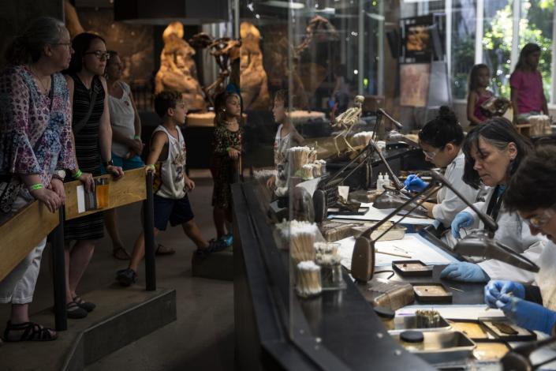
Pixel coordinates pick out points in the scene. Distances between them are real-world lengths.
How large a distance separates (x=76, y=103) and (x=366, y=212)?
1749 millimetres

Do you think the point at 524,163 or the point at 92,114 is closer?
the point at 524,163

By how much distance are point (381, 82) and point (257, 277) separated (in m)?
7.34

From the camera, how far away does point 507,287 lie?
106 inches

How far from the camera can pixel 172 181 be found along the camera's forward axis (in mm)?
5484

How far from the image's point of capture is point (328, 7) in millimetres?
5125

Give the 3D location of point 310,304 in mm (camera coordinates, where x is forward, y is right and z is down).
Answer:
(2273, 93, 342)

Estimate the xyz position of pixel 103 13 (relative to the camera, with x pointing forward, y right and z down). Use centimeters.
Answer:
(1509, -334, -329)

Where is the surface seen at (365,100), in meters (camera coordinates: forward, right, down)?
(6.73, 0.75, -0.72)

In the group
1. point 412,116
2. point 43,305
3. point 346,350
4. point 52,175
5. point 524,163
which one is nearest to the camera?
point 346,350

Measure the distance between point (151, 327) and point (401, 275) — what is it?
77.4 inches

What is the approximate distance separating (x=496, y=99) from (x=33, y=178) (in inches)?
283

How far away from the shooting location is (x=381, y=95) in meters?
9.16

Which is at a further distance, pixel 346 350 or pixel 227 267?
pixel 227 267

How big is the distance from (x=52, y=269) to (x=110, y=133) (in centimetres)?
91

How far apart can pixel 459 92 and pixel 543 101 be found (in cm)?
188

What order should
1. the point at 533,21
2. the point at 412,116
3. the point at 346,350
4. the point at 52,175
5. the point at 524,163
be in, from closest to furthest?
the point at 346,350 → the point at 524,163 → the point at 52,175 → the point at 412,116 → the point at 533,21

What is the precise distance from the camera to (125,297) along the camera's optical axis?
14.9 ft

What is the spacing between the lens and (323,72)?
455 centimetres

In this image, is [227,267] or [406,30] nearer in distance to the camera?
[227,267]

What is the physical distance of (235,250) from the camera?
3922mm

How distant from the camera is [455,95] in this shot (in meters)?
12.1

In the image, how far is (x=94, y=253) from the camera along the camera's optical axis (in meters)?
6.81
